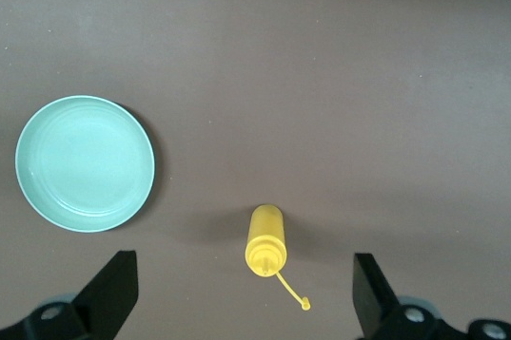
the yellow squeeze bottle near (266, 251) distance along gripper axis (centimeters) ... 24
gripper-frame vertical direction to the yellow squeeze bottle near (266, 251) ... down
